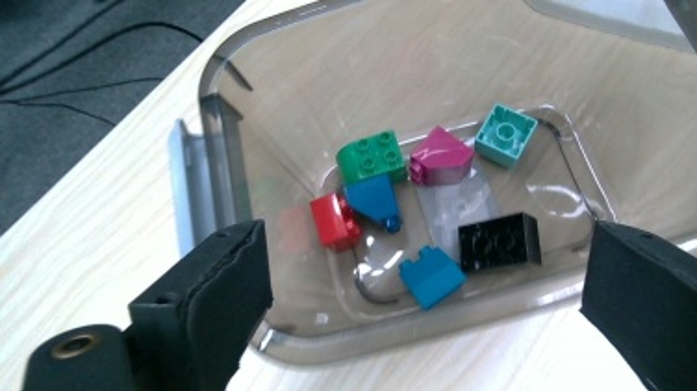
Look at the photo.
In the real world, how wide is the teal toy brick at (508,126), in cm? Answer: 3.2cm
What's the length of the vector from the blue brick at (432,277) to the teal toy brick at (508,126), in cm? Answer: 11.7cm
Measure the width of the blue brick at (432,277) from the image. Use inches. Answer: 1.2in
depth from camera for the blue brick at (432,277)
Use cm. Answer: 24.6cm
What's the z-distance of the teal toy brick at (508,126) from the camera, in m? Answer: 0.276m
